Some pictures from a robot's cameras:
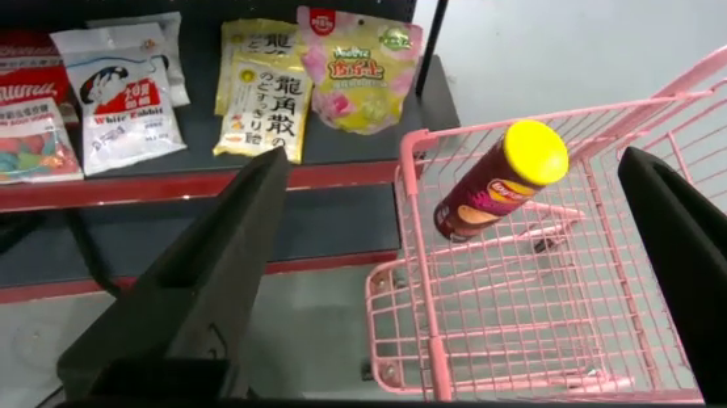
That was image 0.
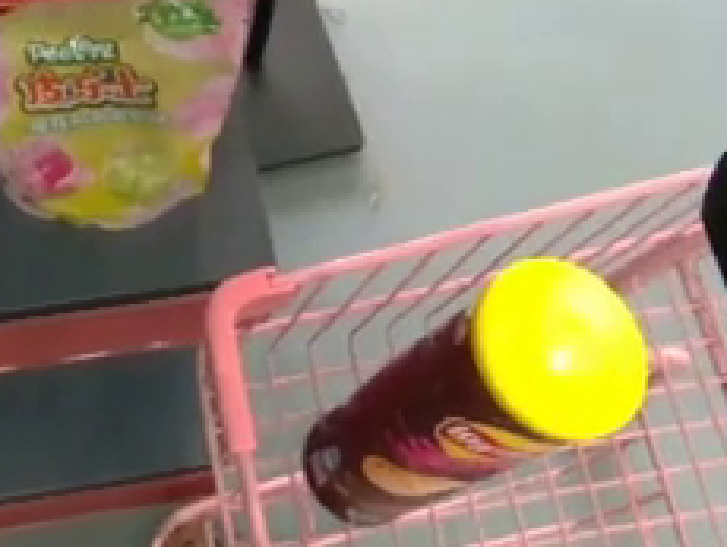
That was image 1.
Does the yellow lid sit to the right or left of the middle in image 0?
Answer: right
